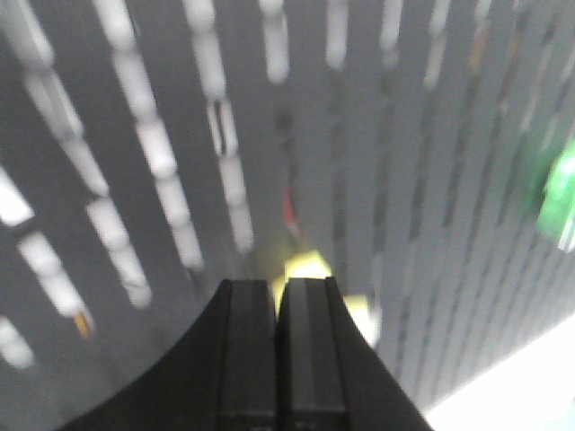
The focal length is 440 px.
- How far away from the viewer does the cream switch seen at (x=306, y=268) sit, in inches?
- roughly 5.8 inches
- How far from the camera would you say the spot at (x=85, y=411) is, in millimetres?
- roughly 144 millimetres
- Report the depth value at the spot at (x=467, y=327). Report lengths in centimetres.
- roughly 24.3 centimetres
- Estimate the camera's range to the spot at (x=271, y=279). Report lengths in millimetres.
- roughly 153 millimetres
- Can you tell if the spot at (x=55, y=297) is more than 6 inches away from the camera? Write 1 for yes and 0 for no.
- 0
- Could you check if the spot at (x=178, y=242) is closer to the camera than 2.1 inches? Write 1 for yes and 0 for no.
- 0
